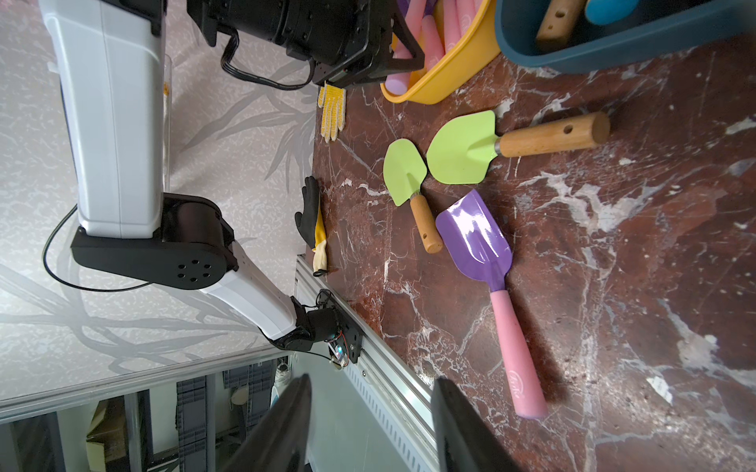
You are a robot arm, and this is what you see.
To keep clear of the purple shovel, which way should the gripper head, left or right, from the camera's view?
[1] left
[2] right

[1]

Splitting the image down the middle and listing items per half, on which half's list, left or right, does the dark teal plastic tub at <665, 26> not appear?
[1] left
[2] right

[1]

